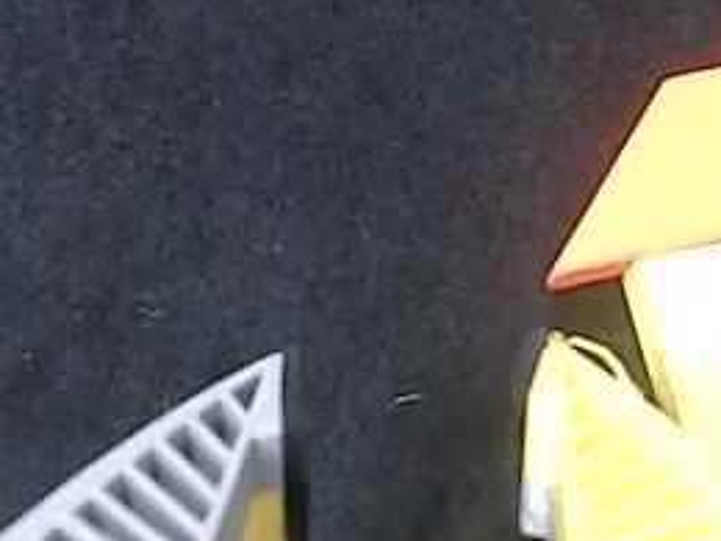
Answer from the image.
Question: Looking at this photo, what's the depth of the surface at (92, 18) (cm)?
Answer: 18.7 centimetres

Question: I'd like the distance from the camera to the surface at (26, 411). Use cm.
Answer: 16.9 centimetres

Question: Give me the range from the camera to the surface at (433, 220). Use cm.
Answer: 17.9 centimetres

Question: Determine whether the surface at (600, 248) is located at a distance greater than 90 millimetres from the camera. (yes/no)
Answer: yes

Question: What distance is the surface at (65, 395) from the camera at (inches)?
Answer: 6.7 inches

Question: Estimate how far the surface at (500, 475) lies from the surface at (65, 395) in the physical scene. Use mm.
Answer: 59 millimetres

